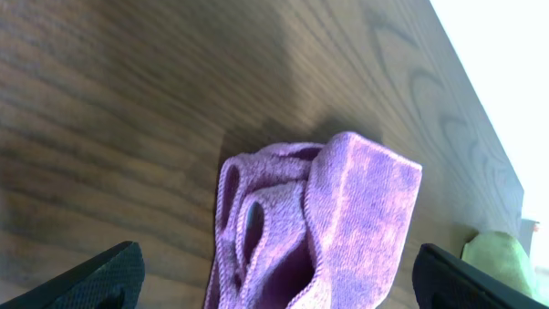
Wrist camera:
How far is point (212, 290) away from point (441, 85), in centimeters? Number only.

36.7

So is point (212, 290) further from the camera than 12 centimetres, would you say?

Yep.

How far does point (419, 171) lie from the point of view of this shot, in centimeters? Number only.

22.5

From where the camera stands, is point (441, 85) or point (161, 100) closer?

point (161, 100)

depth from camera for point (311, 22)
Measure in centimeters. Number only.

20.6

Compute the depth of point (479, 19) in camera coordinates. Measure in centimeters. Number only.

36.0

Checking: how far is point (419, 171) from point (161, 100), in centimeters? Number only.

18.9

